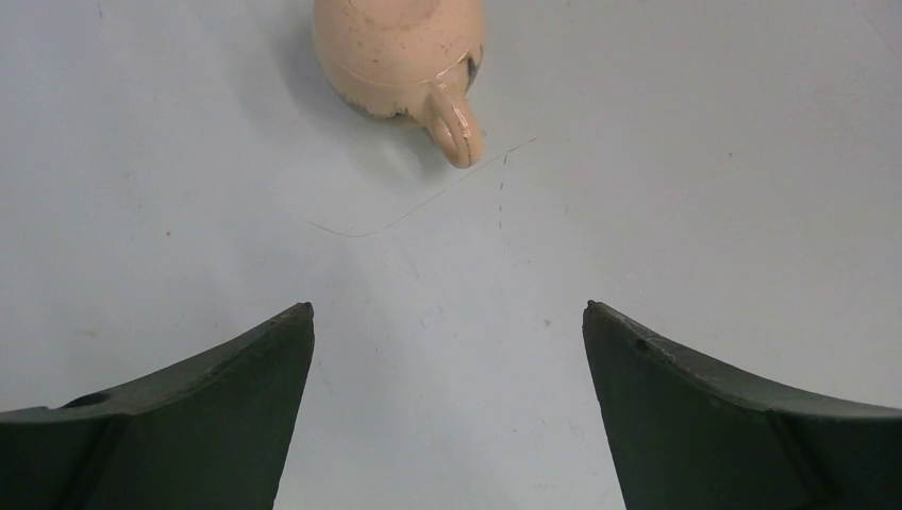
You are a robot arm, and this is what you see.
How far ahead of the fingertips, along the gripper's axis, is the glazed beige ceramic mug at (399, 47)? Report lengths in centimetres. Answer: ~15.1 cm.
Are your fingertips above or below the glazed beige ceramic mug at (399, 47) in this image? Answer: Below.
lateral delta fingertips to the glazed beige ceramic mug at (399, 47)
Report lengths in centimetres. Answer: Left by 2.6 cm.
